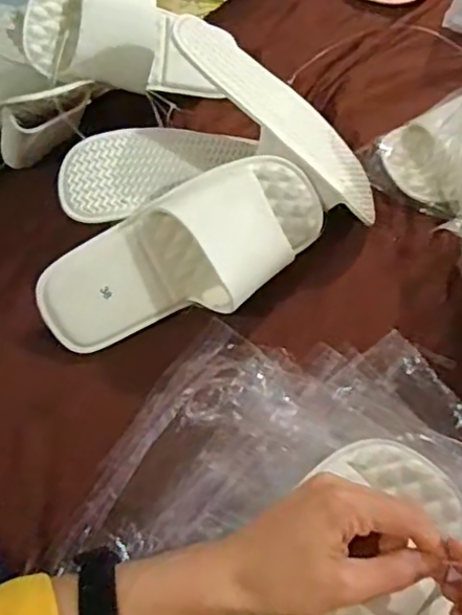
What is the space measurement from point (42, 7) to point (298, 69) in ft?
0.96

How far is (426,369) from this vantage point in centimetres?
50.2

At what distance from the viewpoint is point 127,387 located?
47.7cm

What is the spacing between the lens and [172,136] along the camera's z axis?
1.816 ft

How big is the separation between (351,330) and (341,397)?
0.09 metres

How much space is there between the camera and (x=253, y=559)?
35.3 cm

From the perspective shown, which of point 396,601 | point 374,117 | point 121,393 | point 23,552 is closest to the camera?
point 396,601

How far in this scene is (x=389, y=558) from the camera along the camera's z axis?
0.35 metres

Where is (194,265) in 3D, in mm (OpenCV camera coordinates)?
(-32, -37, 519)

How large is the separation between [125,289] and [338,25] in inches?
18.27

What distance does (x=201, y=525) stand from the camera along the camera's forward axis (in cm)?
44.2

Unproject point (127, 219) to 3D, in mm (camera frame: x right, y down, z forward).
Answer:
(-87, -74, 501)

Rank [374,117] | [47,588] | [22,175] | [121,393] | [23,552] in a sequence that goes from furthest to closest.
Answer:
1. [374,117]
2. [22,175]
3. [121,393]
4. [23,552]
5. [47,588]

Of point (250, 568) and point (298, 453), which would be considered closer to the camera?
point (250, 568)

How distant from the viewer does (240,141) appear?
0.57m

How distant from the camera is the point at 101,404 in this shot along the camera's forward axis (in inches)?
18.47

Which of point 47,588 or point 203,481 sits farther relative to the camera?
point 203,481

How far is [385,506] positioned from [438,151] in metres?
0.34

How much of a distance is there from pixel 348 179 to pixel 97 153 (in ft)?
0.74

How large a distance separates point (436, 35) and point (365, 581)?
632 millimetres

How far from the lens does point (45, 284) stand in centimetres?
48.6

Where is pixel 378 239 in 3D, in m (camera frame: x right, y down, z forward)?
(0.136, -0.065, 0.577)

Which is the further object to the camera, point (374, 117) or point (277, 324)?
point (374, 117)
